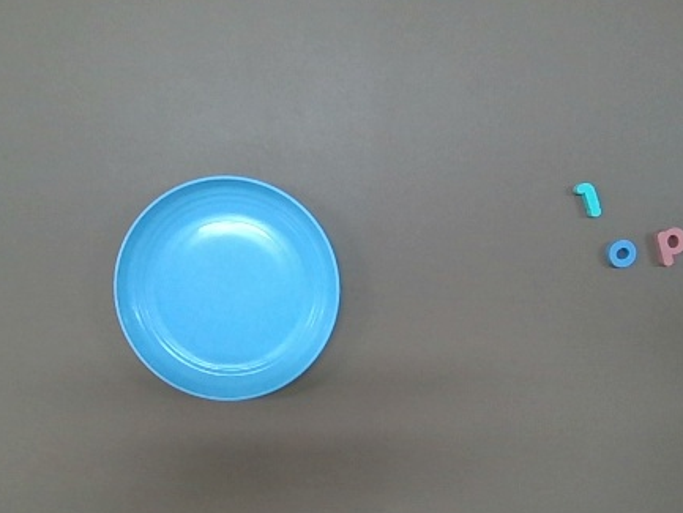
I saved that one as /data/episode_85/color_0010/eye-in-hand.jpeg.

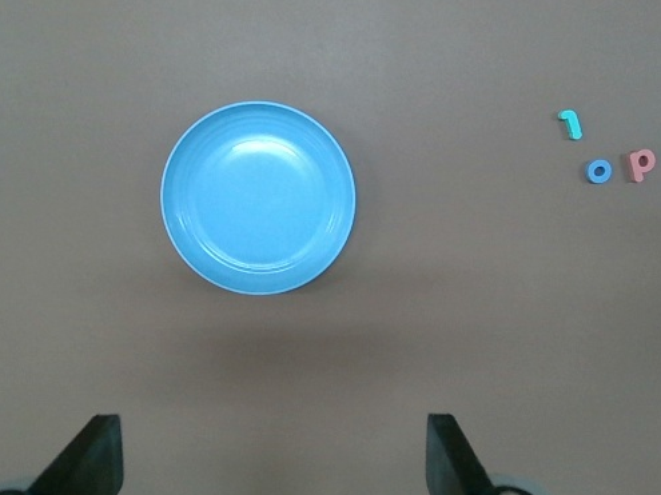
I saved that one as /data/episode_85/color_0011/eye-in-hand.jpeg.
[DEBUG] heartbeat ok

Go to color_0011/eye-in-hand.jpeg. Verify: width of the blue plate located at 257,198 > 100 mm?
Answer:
Yes
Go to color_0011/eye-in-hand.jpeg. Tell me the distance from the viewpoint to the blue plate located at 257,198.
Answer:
543 mm
